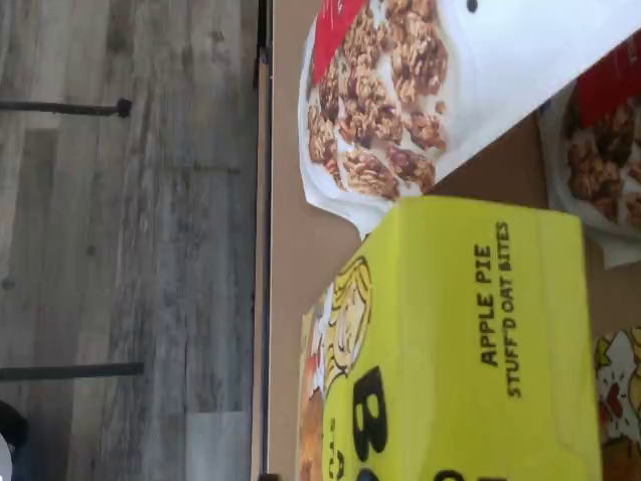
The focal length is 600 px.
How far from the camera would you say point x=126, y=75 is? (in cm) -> Around 114.8 cm.
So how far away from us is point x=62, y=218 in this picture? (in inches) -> Roughly 41.0 in.
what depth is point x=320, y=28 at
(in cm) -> Approximately 28.0 cm.
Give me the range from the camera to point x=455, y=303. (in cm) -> It's about 13.8 cm away.
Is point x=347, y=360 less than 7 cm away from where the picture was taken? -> No.
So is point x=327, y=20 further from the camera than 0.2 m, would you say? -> Yes.
